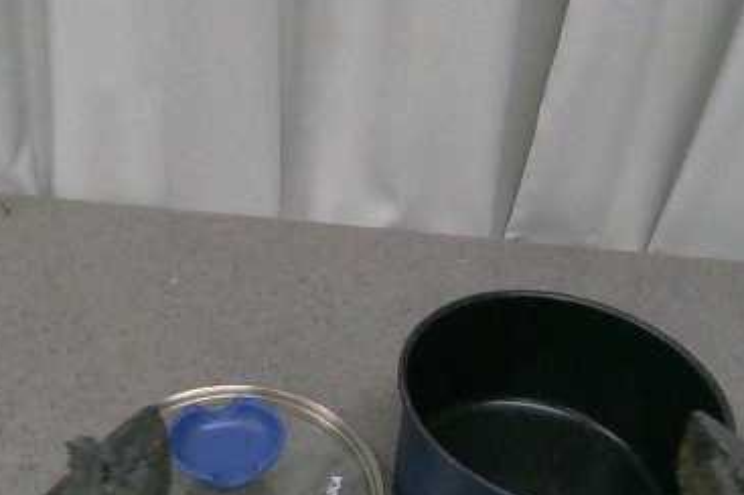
Question: Find: distance between gripper tips and the pot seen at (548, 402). Answer in mm.
Answer: 441 mm

